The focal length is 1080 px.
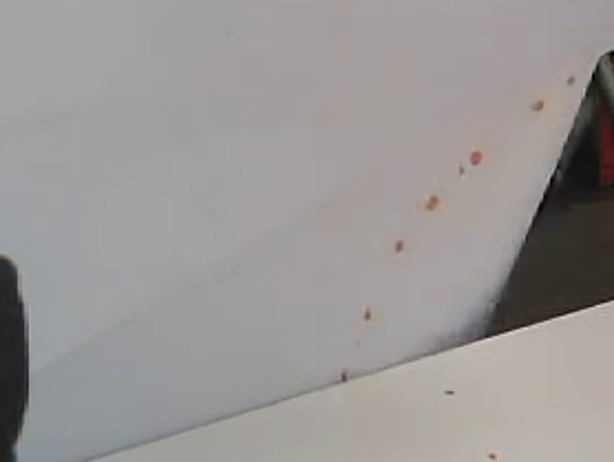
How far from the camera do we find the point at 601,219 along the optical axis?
2.41m

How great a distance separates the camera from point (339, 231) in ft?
1.50

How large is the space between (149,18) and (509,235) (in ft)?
0.66

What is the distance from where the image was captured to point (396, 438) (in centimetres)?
46.1

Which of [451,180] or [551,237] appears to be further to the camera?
[551,237]

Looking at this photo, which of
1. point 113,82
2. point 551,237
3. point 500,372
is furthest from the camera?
point 551,237

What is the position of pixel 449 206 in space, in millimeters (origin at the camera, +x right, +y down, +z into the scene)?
(62, -10, 473)

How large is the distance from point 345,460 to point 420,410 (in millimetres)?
43

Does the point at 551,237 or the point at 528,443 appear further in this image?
the point at 551,237

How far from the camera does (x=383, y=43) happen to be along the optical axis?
1.385ft

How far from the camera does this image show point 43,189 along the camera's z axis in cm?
40.8

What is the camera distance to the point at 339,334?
485mm

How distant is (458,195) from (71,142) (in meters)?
0.17

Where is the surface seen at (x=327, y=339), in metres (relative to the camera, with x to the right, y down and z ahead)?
(0.010, 0.046, 0.485)

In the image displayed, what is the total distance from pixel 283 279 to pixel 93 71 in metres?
0.12

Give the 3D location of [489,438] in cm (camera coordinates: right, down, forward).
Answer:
(7.4, 8.3, 45.1)

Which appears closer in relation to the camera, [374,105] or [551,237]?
[374,105]

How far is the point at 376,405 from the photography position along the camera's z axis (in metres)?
0.49

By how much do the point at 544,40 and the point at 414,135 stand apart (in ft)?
0.23

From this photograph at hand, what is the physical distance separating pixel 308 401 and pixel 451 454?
0.255ft

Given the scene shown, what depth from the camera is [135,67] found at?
1.299 ft

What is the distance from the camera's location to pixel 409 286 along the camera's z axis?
0.49 meters

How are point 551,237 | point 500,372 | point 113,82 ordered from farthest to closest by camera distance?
point 551,237
point 500,372
point 113,82
